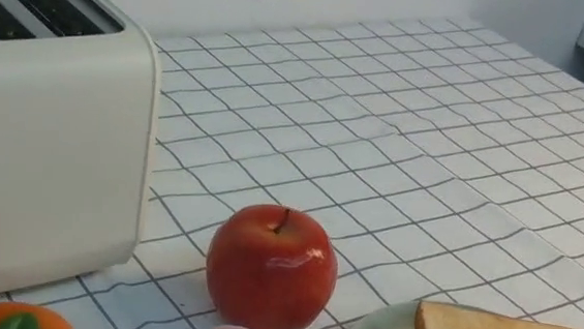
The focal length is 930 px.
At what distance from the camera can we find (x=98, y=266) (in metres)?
0.575

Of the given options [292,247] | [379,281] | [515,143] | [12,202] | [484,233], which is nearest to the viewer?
[12,202]

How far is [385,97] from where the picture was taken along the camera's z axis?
1.003 meters

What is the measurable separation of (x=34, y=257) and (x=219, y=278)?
0.111 meters

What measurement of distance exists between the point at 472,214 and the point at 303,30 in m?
0.388

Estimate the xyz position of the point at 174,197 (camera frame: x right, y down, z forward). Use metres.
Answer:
(-0.091, 0.025, 0.717)

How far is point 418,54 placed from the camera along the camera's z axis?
1.142 m

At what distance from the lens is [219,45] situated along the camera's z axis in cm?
101.7

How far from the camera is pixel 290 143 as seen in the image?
84.9 cm

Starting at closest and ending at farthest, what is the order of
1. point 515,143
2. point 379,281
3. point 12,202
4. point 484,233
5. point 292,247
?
point 12,202 < point 292,247 < point 379,281 < point 484,233 < point 515,143

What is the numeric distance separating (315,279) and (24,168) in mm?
186

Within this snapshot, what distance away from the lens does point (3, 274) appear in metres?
0.523

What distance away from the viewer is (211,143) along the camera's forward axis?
31.87 inches

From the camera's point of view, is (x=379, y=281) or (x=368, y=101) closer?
(x=379, y=281)

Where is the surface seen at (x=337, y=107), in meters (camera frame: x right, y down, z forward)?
(0.045, -0.058, 0.951)

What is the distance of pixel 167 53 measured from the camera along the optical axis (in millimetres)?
960

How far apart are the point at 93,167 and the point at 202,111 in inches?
13.40

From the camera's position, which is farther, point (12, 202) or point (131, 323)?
point (131, 323)

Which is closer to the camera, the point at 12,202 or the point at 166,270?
the point at 12,202

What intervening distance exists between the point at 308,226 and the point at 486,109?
51.1 cm

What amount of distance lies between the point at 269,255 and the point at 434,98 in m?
0.520

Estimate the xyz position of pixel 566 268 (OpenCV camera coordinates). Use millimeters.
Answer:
(222, 85, 777)

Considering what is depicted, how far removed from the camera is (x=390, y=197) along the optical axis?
81.0cm
